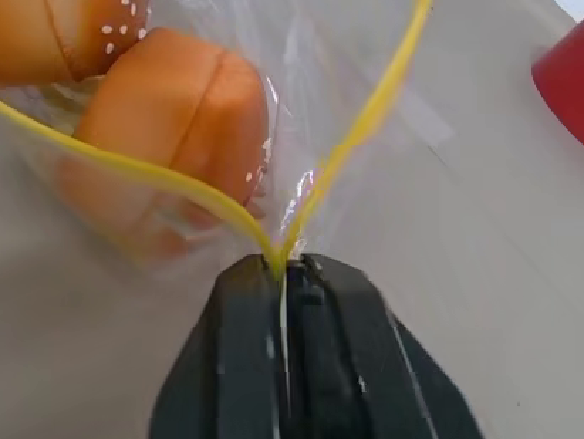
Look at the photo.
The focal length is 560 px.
the spot at pixel (101, 93) depth value ... 0.121 m.
camera-to-spot at pixel (144, 95) distance ... 0.118 m.
the spot at pixel (219, 117) camera range ... 0.121 m.
